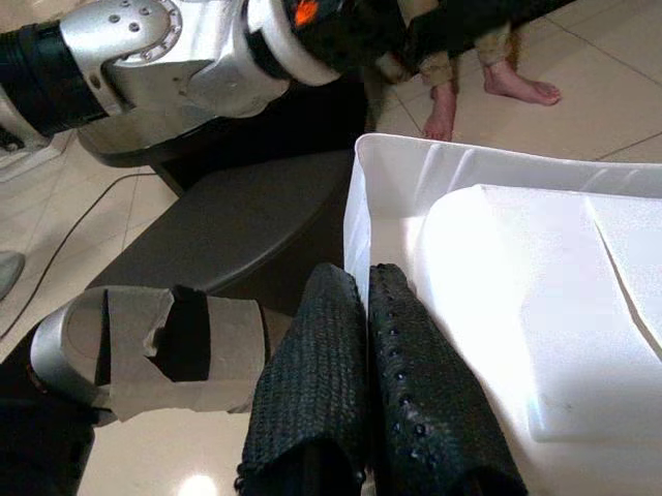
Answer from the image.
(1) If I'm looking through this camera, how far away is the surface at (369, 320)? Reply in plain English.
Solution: The estimated depth of the surface at (369, 320) from the camera is 74 mm.
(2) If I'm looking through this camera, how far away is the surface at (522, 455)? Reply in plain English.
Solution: The estimated depth of the surface at (522, 455) from the camera is 71 mm.
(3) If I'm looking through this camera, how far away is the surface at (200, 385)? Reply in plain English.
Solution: The estimated depth of the surface at (200, 385) from the camera is 287 mm.
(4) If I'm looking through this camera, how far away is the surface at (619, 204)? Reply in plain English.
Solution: The estimated depth of the surface at (619, 204) from the camera is 108 mm.
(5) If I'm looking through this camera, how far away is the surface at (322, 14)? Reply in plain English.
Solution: The estimated depth of the surface at (322, 14) from the camera is 179 mm.
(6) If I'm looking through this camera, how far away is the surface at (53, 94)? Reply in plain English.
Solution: The estimated depth of the surface at (53, 94) from the camera is 230 mm.
